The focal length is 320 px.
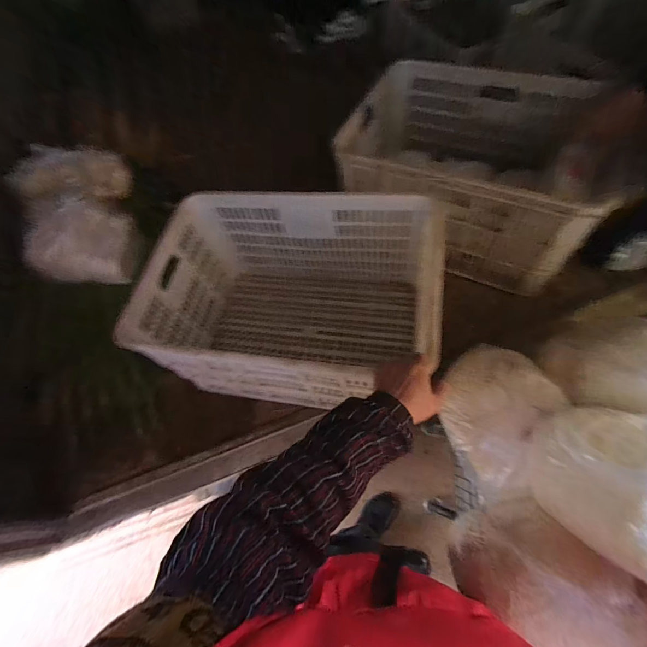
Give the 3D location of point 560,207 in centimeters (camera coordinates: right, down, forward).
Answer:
(46.9, -22.9, 64.0)

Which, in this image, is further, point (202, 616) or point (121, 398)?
point (121, 398)

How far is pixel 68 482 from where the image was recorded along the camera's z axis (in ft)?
2.611

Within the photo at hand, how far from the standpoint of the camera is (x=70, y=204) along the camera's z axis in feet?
2.735

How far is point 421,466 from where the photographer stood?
119.4 centimetres

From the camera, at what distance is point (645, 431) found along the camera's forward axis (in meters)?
0.442

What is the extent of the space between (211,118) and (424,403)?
136.2 centimetres

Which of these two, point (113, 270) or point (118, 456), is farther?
point (113, 270)

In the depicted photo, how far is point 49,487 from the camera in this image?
2.504ft

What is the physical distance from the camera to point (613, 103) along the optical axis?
2.297ft

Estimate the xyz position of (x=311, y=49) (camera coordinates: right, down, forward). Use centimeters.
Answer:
(-5.3, -119.0, 140.6)

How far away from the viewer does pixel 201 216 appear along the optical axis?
2.558 ft

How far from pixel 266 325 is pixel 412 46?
1.314 meters

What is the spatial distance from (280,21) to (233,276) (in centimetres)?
123.1

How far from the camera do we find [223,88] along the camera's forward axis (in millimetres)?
1297

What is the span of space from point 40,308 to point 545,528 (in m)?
1.153

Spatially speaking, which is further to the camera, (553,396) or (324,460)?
(553,396)

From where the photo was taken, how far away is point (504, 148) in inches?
34.36

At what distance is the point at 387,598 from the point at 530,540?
28.3cm

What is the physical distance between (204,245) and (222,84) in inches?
35.60

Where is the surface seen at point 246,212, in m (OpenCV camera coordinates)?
(-0.189, -0.273, 0.796)

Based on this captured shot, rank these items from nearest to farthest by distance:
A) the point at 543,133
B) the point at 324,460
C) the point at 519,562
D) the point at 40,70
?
the point at 324,460 < the point at 519,562 < the point at 543,133 < the point at 40,70

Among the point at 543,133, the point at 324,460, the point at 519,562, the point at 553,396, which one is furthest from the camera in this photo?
the point at 543,133
